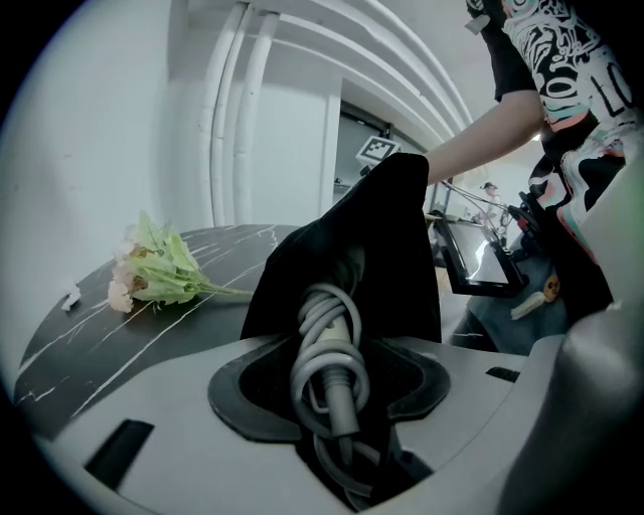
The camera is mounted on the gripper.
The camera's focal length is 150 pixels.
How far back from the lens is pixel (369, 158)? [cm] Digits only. 24.5
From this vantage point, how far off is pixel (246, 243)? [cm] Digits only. 35.5
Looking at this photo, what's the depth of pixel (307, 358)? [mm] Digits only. 74
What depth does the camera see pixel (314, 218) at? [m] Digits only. 1.150
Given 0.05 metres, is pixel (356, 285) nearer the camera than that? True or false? false
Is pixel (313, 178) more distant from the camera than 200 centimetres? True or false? false
